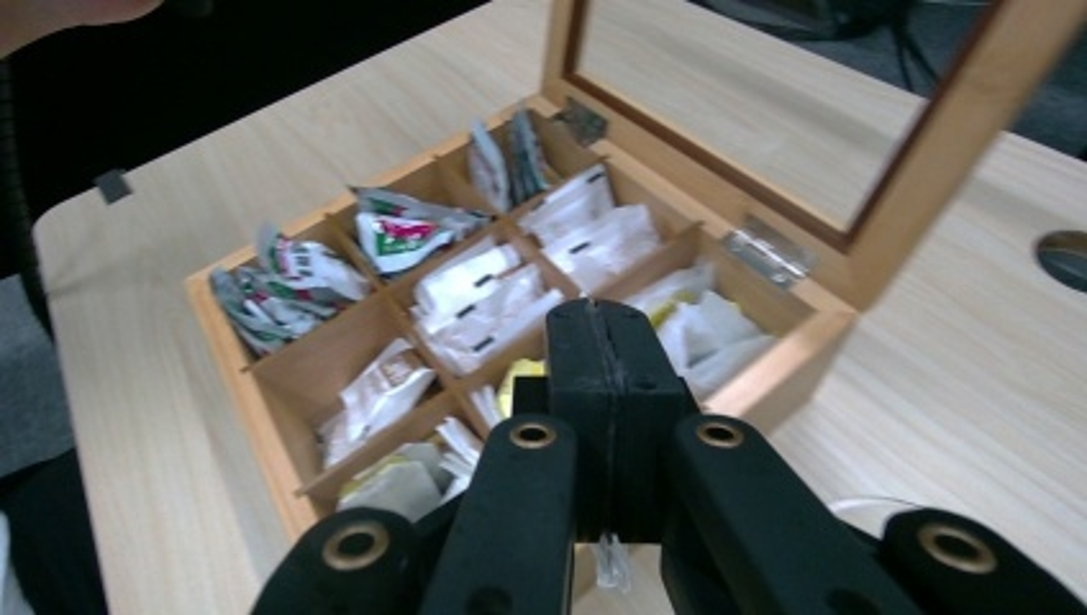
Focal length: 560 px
true width of the hinge at pixel column 783, row 262 (cm): 1.9
real length of the hinge at pixel column 783, row 262 (cm): 3.8
the hinge at pixel column 783, row 262 depth (cm): 24.8
